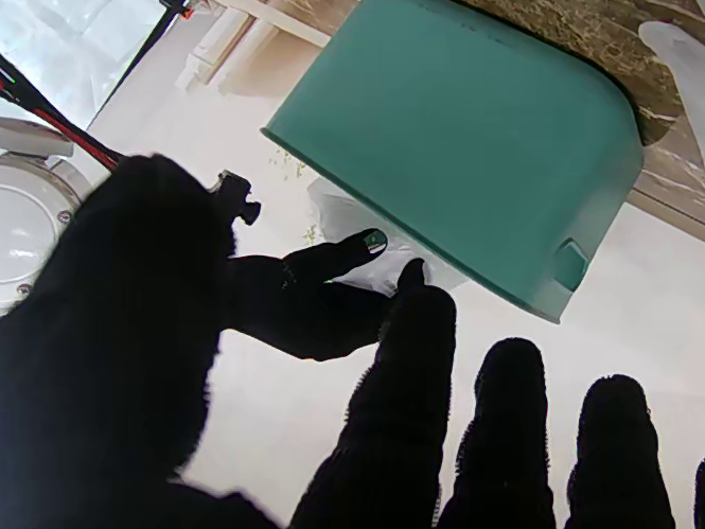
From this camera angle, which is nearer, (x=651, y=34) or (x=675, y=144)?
(x=651, y=34)

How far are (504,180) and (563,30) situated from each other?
9.2 centimetres

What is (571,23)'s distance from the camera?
30.2cm

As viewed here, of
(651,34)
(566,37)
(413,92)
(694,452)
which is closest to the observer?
(651,34)

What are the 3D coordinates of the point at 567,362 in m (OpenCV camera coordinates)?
(0.237, 0.107, 0.606)

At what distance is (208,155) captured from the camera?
100.0 centimetres

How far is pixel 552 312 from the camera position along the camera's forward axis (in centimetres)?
37.9

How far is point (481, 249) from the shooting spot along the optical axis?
0.332 m

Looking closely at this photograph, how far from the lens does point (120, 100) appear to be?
119.8cm

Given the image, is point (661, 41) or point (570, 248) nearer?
point (661, 41)

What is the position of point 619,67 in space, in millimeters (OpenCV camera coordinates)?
(153, -114, 310)

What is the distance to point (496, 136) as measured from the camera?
343mm

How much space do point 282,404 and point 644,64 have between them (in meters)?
0.646

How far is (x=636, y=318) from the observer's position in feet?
1.893

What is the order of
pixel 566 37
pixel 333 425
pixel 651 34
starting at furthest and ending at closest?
pixel 333 425
pixel 566 37
pixel 651 34

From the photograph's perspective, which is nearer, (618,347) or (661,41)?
(661,41)

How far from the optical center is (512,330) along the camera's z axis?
2.149ft

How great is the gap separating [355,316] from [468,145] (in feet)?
0.511

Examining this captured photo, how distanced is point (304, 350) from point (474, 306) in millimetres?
316

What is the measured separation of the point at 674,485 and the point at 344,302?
374 millimetres

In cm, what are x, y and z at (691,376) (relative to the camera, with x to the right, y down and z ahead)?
(34.0, 11.4, 53.2)

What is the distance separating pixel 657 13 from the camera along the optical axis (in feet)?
0.784
